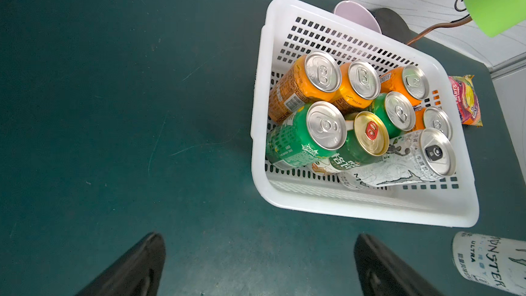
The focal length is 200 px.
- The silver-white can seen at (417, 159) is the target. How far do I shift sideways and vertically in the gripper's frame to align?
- right 6.9 inches / down 1.6 inches
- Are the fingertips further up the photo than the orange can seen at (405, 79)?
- no
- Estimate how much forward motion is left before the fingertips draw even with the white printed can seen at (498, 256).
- 5.3 inches
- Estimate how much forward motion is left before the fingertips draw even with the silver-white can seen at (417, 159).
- 4.9 inches
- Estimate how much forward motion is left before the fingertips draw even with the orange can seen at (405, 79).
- 9.3 inches
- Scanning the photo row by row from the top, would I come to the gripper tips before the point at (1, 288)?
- yes
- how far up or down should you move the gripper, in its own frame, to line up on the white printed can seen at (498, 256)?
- down 8.6 inches
